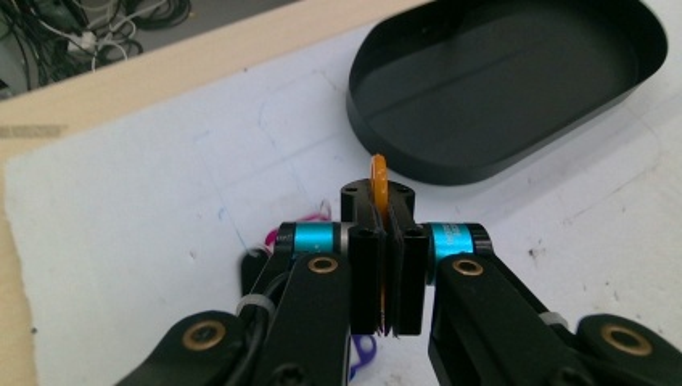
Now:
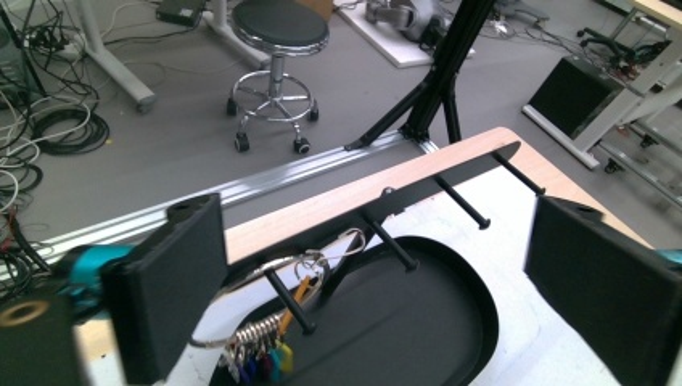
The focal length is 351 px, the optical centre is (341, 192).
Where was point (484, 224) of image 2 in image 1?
out of view
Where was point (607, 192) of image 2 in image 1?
out of view
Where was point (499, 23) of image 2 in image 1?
out of view
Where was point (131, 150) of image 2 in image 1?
[213, 20]
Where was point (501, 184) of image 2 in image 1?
out of view
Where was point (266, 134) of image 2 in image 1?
out of view
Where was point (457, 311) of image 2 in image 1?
[605, 48]
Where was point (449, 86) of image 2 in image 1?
out of view
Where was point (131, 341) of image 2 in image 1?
on the gripper
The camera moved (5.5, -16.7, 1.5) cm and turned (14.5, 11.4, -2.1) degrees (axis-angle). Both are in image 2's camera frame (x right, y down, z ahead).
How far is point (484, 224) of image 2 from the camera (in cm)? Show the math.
Match in image 1: out of view, so can't triangulate
Depth by eye ≈ 21.5 cm
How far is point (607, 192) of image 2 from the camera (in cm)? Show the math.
Match in image 1: out of view, so can't triangulate
Depth by eye ≈ 167.6 cm
